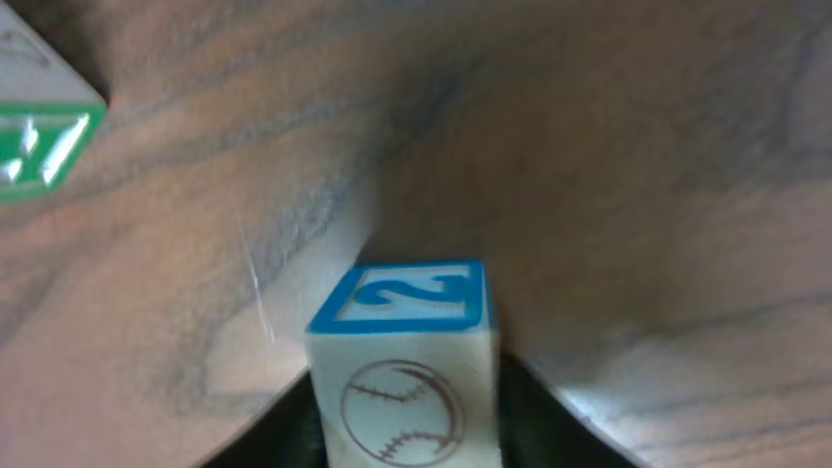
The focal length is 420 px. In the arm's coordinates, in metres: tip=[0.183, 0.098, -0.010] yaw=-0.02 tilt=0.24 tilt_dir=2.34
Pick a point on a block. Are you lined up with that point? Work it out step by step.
Block: at (403, 339)
Spot straight below the gripper: (411, 387)
Error right in the image ~ 0.003 m
Error up in the image ~ 0.024 m
Image right, in the arm's axes = (cos(yaw), sin(yaw)) = (cos(-0.02), sin(-0.02)) = (1.000, -0.020)
Image up, in the arm's axes = (-sin(yaw), cos(yaw)) = (0.020, 1.000)
Move = error right * image right + error up * image up = 0.003 * (1.000, -0.020) + 0.024 * (0.020, 1.000) = (0.003, 0.024) m
Target = tip + move = (0.183, 0.098) + (0.003, 0.024) = (0.186, 0.122) m
Length of the move = sqrt(0.003**2 + 0.024**2) = 0.024 m
Lined up (within 0.02 m)? 0.024 >= 0.02, so no
